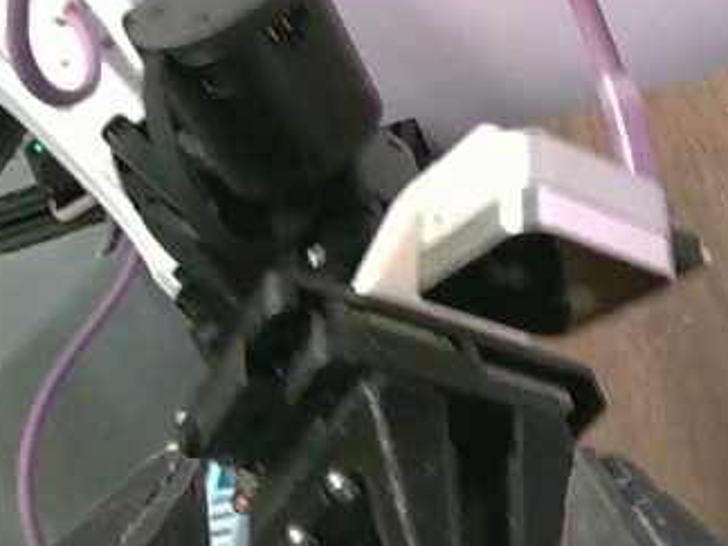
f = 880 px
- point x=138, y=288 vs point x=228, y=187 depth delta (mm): 485
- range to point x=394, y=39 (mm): 714
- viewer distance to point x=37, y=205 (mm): 956
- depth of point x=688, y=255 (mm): 180
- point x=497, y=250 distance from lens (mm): 175
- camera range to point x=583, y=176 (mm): 173
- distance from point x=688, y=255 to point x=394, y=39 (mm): 569
